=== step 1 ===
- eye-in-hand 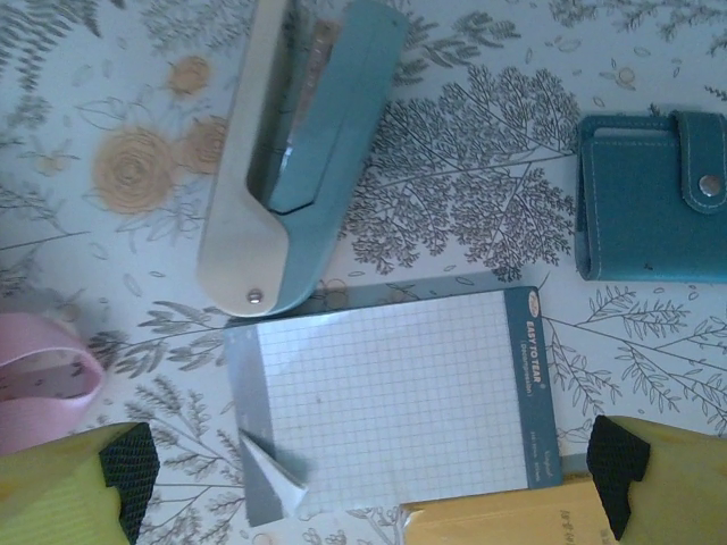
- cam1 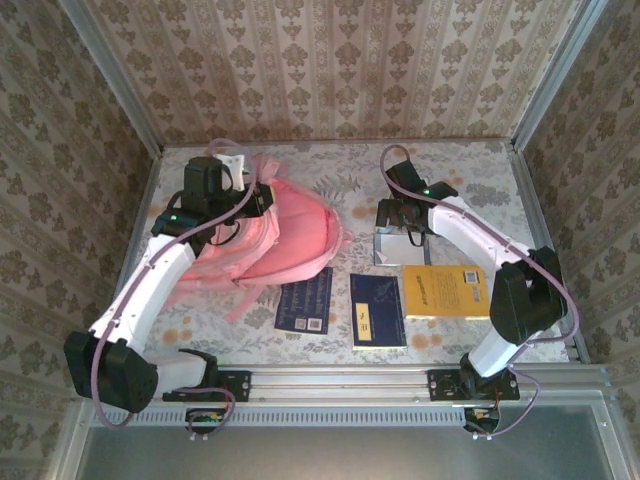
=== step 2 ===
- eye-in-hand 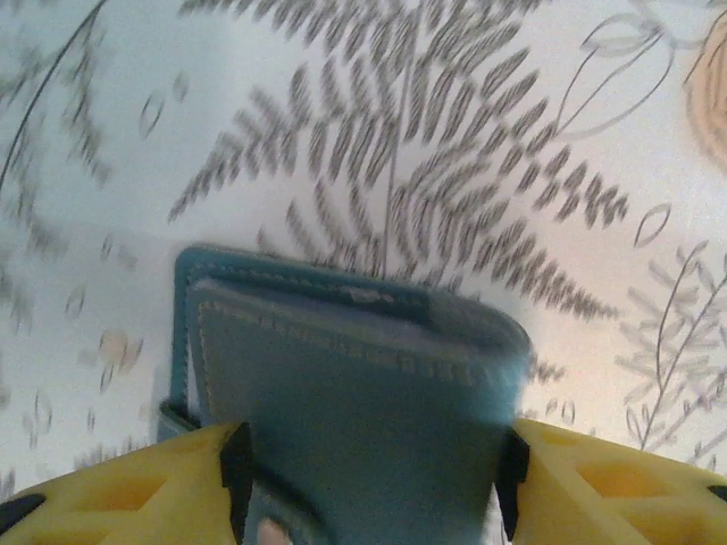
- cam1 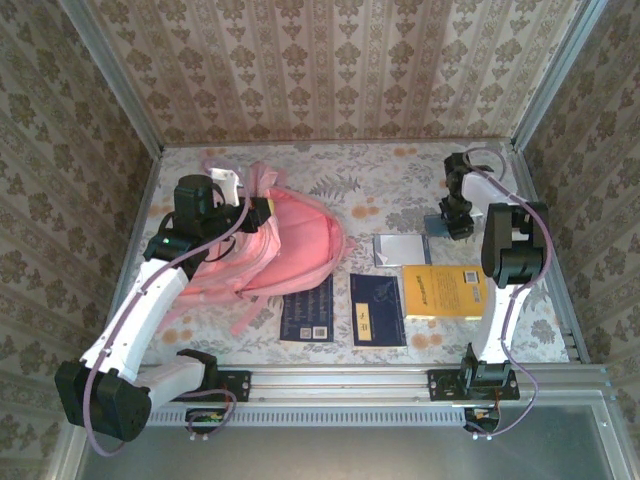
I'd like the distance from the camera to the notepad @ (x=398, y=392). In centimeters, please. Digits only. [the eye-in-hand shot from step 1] 20.7
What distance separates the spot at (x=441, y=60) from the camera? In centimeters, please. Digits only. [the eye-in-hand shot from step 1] 22.2
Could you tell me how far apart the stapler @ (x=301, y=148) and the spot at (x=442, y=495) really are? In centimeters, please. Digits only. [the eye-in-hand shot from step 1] 16.7
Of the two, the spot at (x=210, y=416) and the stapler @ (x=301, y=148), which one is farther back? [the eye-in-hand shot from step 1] spot at (x=210, y=416)
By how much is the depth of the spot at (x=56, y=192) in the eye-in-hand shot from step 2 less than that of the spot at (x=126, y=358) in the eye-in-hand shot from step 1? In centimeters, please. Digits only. 11.5
